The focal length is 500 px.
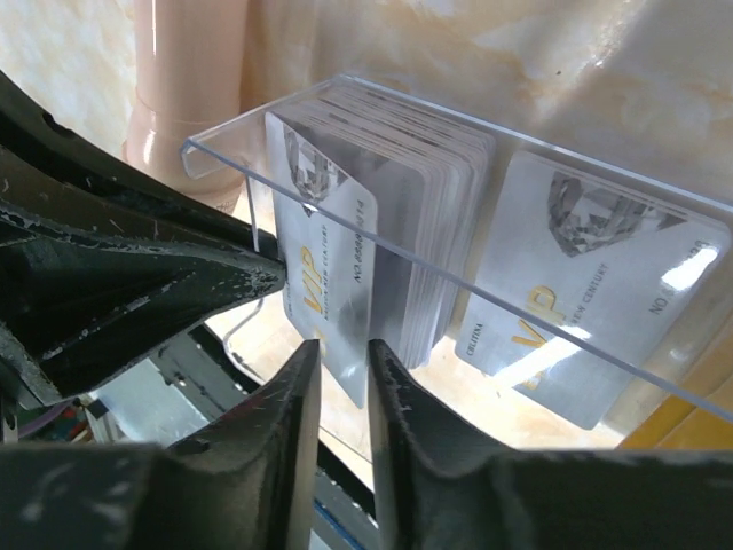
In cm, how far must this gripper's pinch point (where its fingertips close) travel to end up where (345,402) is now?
15.1

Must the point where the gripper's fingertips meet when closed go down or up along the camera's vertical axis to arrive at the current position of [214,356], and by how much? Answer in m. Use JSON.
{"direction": "down", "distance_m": 0.042}

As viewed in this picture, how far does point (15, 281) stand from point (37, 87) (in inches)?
10.15

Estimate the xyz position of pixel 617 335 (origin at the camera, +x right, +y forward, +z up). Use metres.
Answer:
(0.071, 0.141, -0.017)

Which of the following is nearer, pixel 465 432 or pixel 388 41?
pixel 465 432

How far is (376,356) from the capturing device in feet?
0.409

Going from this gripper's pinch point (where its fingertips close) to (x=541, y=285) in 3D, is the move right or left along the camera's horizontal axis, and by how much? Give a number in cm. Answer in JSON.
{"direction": "right", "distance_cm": 5.9}

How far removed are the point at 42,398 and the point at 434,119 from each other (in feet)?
0.448

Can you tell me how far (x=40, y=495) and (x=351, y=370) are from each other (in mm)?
133

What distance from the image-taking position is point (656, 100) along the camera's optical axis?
112 mm

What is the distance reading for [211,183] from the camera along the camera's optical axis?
183mm

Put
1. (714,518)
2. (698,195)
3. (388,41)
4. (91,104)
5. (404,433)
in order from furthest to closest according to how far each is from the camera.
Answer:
(91,104) → (388,41) → (698,195) → (404,433) → (714,518)

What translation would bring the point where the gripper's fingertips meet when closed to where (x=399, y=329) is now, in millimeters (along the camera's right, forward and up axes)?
(16, -2, 5)

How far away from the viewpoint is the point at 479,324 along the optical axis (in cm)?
17.3

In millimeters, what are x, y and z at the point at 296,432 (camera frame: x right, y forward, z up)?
(-12, 82, -26)

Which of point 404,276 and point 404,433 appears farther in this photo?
point 404,276

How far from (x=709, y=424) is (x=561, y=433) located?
0.091m

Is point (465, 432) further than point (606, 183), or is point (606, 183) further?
point (606, 183)

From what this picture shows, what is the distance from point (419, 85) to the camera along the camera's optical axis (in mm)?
146

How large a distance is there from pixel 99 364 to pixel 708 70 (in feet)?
0.577

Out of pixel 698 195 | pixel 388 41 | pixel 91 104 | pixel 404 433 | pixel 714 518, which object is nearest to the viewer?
pixel 714 518

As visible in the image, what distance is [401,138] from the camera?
131 mm

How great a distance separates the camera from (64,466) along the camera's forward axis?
3.2 cm

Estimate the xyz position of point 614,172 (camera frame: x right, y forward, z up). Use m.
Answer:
(0.063, 0.126, 0.026)

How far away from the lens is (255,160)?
0.138 m

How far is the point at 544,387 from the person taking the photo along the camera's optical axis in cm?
17.2

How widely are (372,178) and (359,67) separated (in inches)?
1.92
